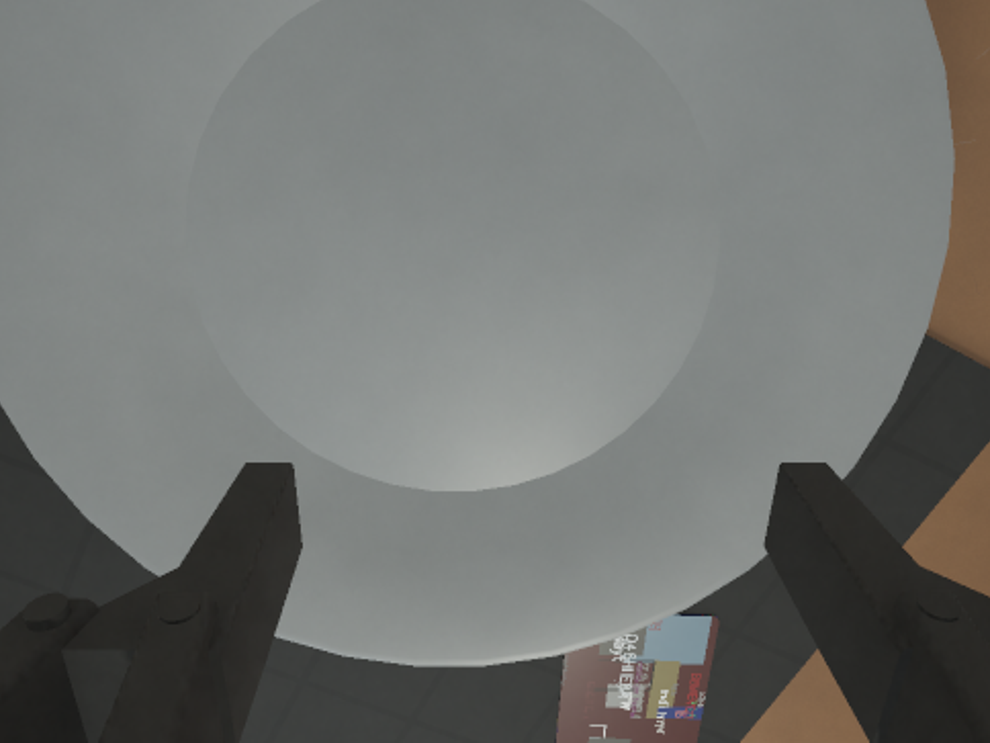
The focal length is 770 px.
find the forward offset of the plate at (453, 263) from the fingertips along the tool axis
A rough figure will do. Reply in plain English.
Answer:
That'd be 11 cm.
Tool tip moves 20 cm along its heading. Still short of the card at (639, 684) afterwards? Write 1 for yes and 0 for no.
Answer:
0
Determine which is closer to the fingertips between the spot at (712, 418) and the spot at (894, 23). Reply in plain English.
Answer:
My pick is the spot at (712, 418).
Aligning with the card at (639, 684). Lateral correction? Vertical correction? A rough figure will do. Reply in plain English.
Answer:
Adjust 5 cm right and 15 cm down.
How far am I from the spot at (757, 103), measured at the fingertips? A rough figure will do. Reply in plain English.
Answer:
13 cm away.
